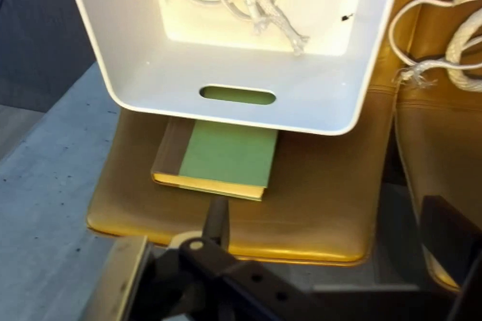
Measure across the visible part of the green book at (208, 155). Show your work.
Physical size ≈ 14.6 cm
Endpoints: (159, 147), (271, 166)
Size in pixels = √((271 - 159)² + (166 - 147)²) = 114 px
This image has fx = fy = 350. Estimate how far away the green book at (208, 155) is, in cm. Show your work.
Depth = focal length · physical size / size in pixels = 350 · 14.6 / 114 = 44.8 cm
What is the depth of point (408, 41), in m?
0.474
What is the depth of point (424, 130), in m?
0.506
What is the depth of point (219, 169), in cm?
43.2
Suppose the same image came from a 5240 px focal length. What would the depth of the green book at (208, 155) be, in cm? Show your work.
Depth = focal length · physical size / size in pixels = 5240 · 14.6 / 114 = 671.1 cm
